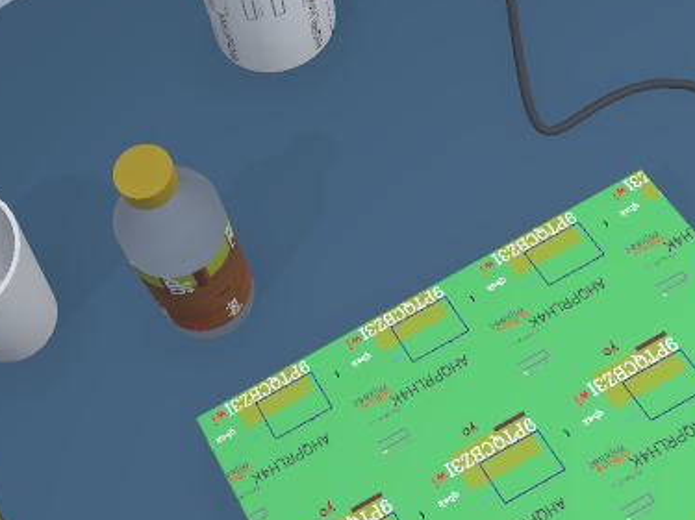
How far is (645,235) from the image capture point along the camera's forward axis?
0.609 m

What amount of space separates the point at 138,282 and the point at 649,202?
304 millimetres

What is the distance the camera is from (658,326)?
1.933ft

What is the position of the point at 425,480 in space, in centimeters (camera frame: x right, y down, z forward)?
(3.8, 11.1, 56.7)

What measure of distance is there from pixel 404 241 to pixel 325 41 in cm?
15.2

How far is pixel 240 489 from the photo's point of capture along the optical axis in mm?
571

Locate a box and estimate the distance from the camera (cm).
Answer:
(555, 448), 56.9 cm

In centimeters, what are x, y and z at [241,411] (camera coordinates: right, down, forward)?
(-5.7, 8.2, 58.6)

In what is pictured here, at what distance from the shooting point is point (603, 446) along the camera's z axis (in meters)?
0.568

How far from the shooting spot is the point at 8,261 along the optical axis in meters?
0.661

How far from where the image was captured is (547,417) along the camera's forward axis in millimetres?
575

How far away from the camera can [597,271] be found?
603 mm

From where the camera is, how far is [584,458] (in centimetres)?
56.6
